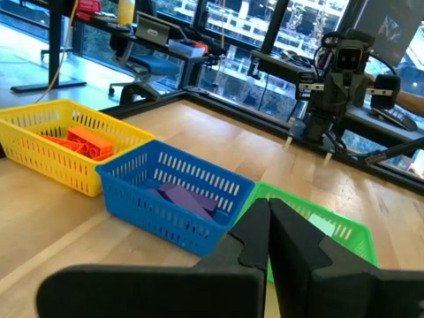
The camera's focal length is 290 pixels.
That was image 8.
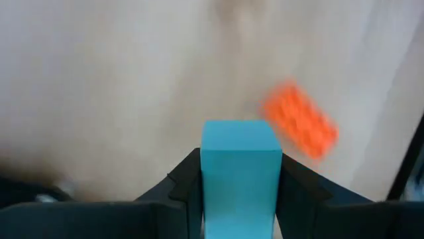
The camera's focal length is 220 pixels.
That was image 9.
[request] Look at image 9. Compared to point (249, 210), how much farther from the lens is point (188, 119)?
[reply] around 3.9 inches
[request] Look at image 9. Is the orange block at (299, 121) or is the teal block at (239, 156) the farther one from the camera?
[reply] the orange block
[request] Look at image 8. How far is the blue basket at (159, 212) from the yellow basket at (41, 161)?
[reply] around 6.1 inches
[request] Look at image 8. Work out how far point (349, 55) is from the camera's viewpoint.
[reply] around 21.3 inches
